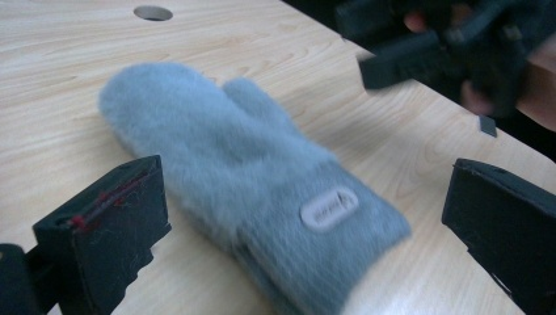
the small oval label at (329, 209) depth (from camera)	0.147 meters
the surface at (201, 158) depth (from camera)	0.165 meters
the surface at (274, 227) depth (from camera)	0.140 meters
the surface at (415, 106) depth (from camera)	0.377 meters
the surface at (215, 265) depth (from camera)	0.179 meters
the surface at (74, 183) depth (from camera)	0.195 meters
